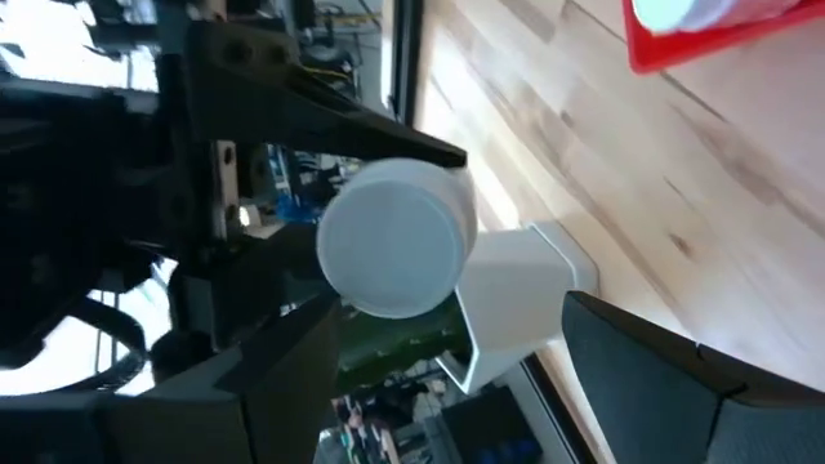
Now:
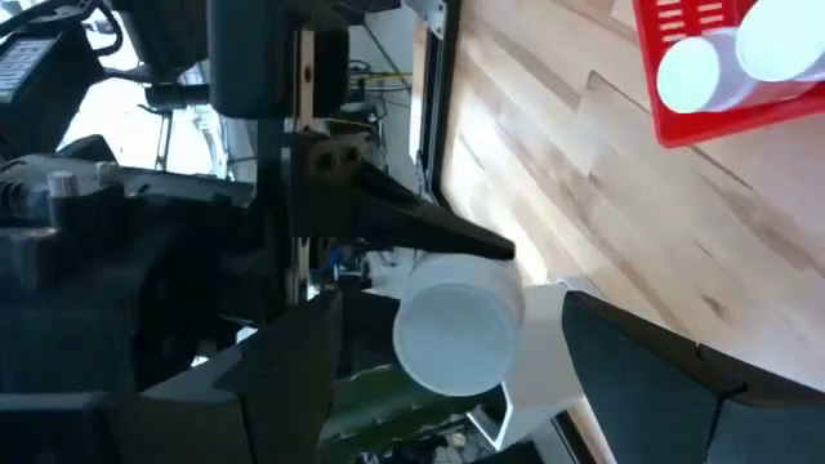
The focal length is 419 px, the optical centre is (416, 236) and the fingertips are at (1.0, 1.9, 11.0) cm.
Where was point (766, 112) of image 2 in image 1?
[746, 28]
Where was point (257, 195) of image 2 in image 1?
[159, 98]
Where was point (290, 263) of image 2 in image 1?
[213, 186]
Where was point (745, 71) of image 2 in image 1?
out of view
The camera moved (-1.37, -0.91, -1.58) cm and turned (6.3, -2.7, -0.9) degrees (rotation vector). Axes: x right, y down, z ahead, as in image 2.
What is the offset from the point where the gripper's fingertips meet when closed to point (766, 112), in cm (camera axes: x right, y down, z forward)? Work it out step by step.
In image 1: (746, 28)
Lens distortion: small
Corrected for the turn = (746, 28) rotated by (-6.3, 2.7, 0.9) degrees = (765, 81)
Disparity in y = 81 - 112 = -31 px
Pixels from centre = 81 - 236 = -155 px
Depth = (focal length * move down - pixels from centre * move ahead) / disparity = (419 * (-0.91) - (-155) * (-1.58)) / (-31) = (-381.29 - 244.9) / (-31) = -626.19 / (-31) = 20.2 cm
Right of the camera ~ 17.1 cm
Down from the camera ~ -6.0 cm
Offset = (right, down, depth) - fingertips = (17.1, -6.0, 20.2) - (1.0, 1.9, 11.0) = (16.1, -7.9, 9.2) cm
If I closed now, would that point be between the fingertips? no
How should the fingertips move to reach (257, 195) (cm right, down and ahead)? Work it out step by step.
In image 1: (159, 98)
Lens distortion: small
Corrected for the turn = (159, 98) rotated by (-6.3, 2.7, 0.9) degrees = (194, 147)
Disparity in x = 194 - 257 = -63 px
Pixels from centre = 194 - 416 = -222 px
Depth = (focal length * move right - pixels from centre * move ahead) / disparity = (419 * (-1.37) - (-222) * (-1.58)) / (-63) = (-574.03 - 350.76) / (-63) = -924.79 / (-63) = 14.7 cm
Right of the camera = (x - centre x) * depth / focal length = (257 - 416) * 14.7 / 419 = -5.6 cm
Down from the camera = (y - centre y) * depth / focal length = (195 - 236) * 14.7 / 419 = -1.4 cm
Offset = (right, down, depth) - fingertips = (-5.6, -1.4, 14.7) - (1.0, 1.9, 11.0) = (-6.6, -3.3, 3.7) cm
If I closed now, would that point be between the fingertips? no
